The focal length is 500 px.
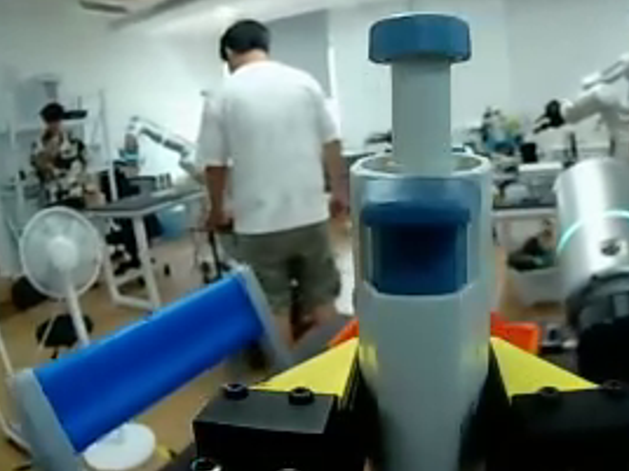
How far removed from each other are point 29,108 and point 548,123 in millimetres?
4447

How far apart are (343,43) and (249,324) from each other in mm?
5641

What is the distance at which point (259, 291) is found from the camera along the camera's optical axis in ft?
1.787

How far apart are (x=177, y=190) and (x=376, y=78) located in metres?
3.009

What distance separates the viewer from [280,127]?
5.136 ft

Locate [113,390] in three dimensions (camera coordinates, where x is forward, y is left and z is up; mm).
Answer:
(378, 170, -131)

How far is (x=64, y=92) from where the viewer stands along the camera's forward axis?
15.064ft

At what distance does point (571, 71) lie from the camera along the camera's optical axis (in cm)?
453.1

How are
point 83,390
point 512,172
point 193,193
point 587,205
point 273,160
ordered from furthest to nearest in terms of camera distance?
point 193,193 > point 512,172 > point 273,160 > point 587,205 > point 83,390

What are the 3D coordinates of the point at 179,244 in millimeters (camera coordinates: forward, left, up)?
(5060, 1403, -127)

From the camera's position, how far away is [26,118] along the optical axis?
13.591ft

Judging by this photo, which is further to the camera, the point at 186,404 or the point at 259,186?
the point at 186,404

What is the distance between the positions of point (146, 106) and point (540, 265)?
187.09 inches

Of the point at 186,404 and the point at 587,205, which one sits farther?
the point at 186,404

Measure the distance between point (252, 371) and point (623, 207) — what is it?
224.4cm

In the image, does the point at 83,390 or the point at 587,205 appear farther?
the point at 587,205

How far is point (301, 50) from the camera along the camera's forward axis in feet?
19.339

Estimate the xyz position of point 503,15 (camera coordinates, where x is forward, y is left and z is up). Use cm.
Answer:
(469.8, -198.3, 236.3)

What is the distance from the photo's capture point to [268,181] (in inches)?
63.24

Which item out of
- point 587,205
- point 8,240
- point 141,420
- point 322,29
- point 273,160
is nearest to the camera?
point 587,205

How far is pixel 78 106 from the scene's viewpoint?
4.750 m

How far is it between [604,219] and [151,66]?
19.856 ft

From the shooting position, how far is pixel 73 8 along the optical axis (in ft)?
13.961
